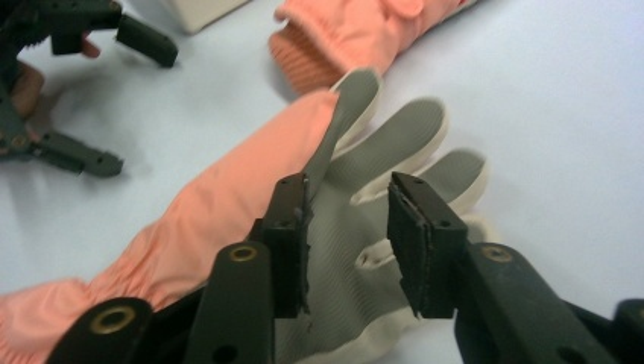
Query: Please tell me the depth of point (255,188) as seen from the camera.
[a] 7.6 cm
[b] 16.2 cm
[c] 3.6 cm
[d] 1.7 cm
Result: b
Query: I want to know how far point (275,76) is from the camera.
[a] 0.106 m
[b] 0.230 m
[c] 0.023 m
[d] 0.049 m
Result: b
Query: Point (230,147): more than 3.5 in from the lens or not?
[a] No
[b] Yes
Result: b
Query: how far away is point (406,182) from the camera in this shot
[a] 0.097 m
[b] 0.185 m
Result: a
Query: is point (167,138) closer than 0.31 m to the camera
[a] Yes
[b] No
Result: a
